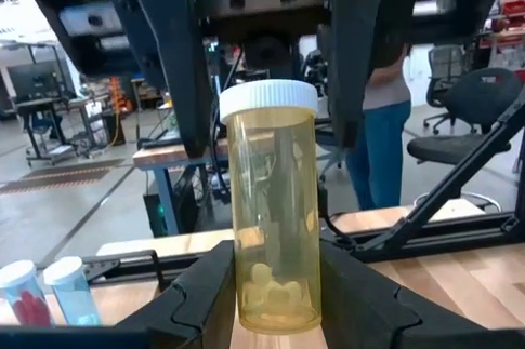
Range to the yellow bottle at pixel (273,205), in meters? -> ~0.093m.
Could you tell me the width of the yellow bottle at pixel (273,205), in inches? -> ~0.9in.
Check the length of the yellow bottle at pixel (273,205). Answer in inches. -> ~2.6in.
